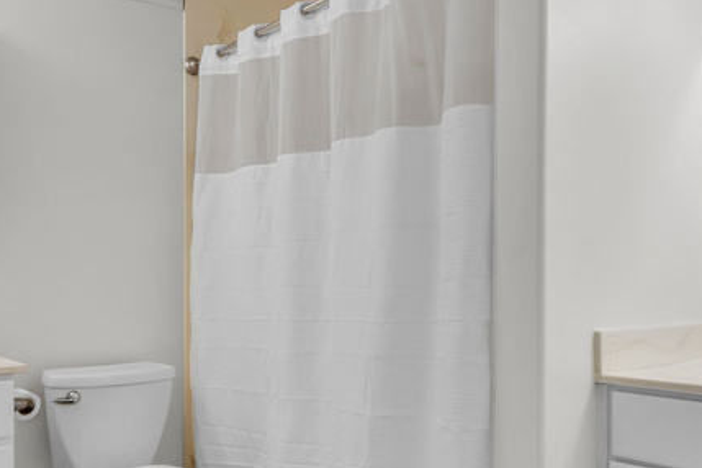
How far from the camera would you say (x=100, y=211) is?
2736 millimetres

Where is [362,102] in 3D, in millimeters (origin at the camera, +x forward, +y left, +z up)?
(2216, -29, 367)

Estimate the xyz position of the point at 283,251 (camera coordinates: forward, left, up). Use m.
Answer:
(2.44, 0.22, -0.06)

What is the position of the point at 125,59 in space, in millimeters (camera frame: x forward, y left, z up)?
(2832, 829, 626)

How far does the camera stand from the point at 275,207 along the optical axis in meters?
2.49

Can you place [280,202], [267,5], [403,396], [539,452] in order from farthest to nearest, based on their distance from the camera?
[267,5], [280,202], [403,396], [539,452]

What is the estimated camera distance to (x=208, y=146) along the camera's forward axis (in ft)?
9.20

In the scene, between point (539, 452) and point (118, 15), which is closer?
point (539, 452)

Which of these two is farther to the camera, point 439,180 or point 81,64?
point 81,64

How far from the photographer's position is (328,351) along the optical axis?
7.37 feet

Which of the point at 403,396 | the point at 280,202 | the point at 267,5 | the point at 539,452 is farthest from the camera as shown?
the point at 267,5

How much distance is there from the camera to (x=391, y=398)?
78.5 inches

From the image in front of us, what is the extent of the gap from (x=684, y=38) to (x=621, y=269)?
73cm

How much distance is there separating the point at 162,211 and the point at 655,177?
1735 millimetres

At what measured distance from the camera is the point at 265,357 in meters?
2.51

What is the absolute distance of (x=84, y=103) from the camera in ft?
8.93

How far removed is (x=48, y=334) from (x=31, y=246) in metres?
0.31

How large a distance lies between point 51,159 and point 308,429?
1.28 m

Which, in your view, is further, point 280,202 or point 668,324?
point 280,202

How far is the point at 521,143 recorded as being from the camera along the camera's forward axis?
175 centimetres

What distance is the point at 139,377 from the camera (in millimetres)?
2495

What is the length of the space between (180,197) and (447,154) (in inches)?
53.7

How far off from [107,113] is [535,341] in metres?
1.81
